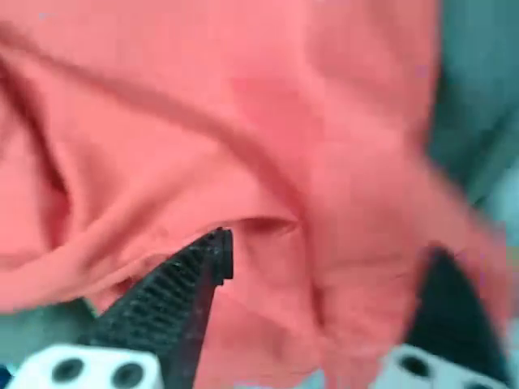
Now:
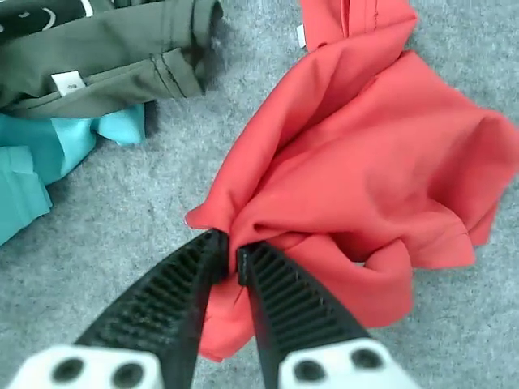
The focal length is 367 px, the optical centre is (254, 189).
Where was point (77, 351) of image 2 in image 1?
on the gripper
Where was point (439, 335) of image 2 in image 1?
out of view
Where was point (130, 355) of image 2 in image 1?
on the gripper
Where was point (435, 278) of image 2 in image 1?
out of view
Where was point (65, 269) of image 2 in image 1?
out of view
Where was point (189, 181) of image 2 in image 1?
out of view
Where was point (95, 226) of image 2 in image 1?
out of view
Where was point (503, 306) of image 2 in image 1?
out of view
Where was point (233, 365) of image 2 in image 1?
out of view
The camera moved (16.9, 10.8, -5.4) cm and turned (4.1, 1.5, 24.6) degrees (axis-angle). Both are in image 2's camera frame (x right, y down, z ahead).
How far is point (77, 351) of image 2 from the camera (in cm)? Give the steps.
Same point in image 1: it moves with the camera, so can't triangulate
Estimated depth ≈ 7.6 cm
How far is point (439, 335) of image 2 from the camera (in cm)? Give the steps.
Same point in image 1: out of view, so can't triangulate
Estimated depth ≈ 27.3 cm
